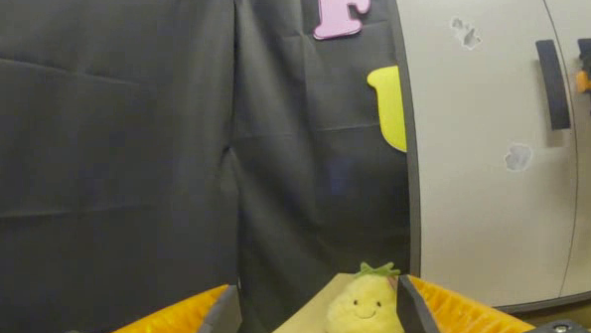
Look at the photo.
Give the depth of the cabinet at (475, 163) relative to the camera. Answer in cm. 42.0 cm.
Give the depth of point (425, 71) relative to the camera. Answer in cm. 43.6 cm.
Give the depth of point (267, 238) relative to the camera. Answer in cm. 116.3 cm.
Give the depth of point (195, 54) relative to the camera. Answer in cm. 96.6 cm.
